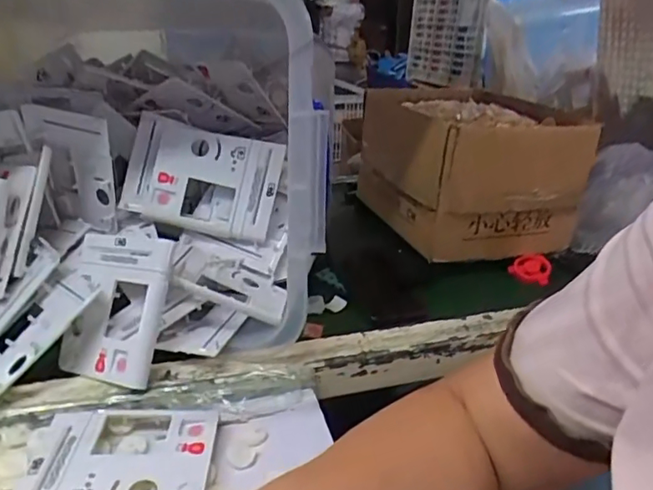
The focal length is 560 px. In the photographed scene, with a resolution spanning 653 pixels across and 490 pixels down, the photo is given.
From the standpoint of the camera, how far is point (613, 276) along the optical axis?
0.286 m

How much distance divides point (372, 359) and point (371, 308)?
12.7cm

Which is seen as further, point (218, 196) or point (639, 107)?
point (639, 107)

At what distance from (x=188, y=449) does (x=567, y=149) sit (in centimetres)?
59.4

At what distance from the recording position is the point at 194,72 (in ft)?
2.215

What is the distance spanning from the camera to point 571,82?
4.526ft

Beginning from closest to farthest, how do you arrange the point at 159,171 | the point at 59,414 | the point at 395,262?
1. the point at 59,414
2. the point at 159,171
3. the point at 395,262

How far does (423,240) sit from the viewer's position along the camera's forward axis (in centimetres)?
74.8

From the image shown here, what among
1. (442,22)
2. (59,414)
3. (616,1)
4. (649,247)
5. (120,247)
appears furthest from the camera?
(442,22)

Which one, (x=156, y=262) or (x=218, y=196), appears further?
(x=218, y=196)

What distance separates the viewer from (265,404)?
534 millimetres

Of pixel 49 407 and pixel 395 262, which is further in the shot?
pixel 395 262

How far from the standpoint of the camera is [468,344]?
621 millimetres

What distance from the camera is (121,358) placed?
0.535 m

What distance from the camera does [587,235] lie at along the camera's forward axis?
2.774ft

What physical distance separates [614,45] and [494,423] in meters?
1.091

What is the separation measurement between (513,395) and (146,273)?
361 millimetres

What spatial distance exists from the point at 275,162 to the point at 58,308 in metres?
0.283

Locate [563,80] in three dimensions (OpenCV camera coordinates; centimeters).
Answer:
(58.3, -40.4, 138.1)

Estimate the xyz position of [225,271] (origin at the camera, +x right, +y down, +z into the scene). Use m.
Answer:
(-0.117, 0.030, 0.645)

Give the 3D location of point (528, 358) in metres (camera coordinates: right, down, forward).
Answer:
(0.113, 0.063, 0.314)

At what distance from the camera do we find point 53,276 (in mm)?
597

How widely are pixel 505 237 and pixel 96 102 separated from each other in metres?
0.553
